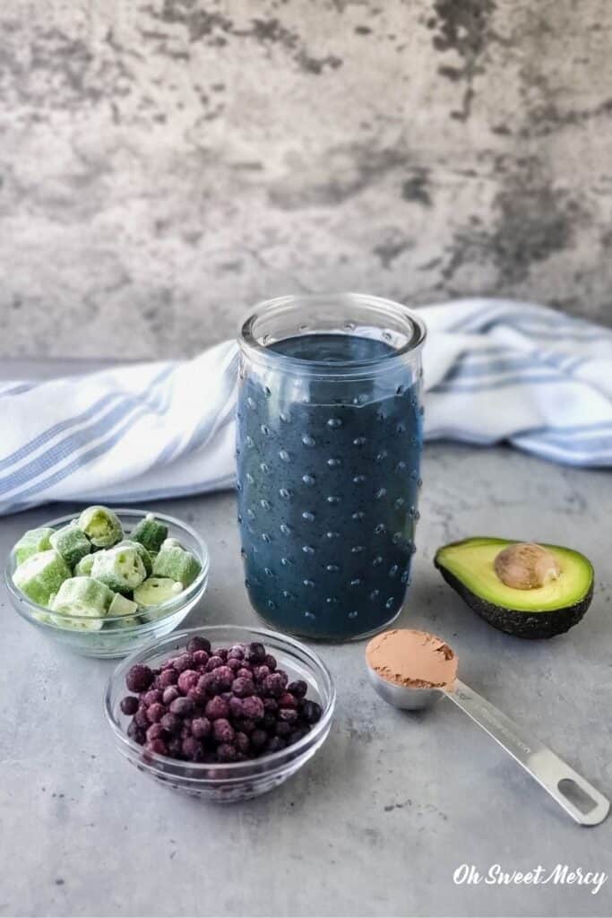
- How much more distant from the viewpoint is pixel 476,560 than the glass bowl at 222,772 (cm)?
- My estimate is 12.7 centimetres.
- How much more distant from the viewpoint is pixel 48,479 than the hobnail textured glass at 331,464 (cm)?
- My estimate is 15.3 centimetres.
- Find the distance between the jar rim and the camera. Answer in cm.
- It's roughly 76.9 centimetres from the lens.
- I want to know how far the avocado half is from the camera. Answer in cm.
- 75.2 centimetres.
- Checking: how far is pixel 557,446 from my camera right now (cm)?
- 94.5 centimetres or so.
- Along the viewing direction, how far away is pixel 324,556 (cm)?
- Looks like 73.4 centimetres.
